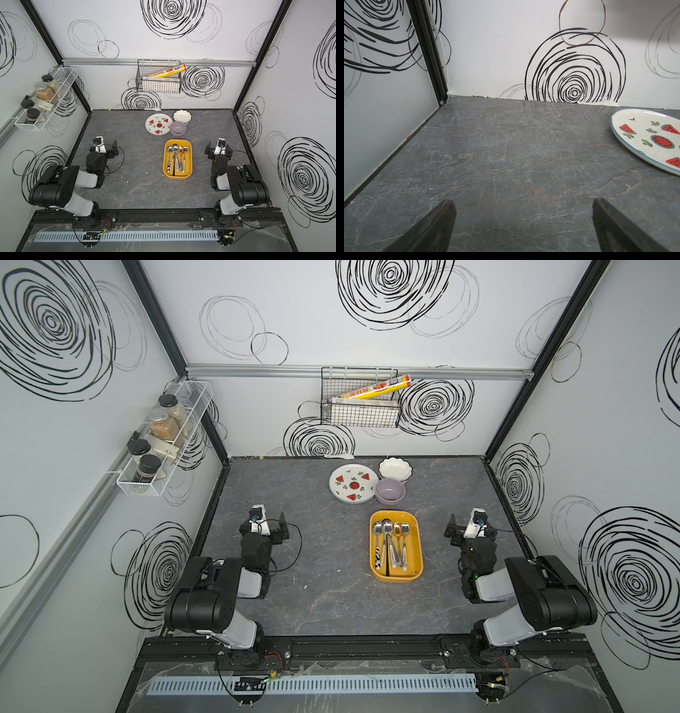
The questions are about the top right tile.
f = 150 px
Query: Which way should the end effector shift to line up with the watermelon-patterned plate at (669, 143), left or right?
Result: Right.
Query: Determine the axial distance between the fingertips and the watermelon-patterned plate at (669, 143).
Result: Approximately 7.8 inches.
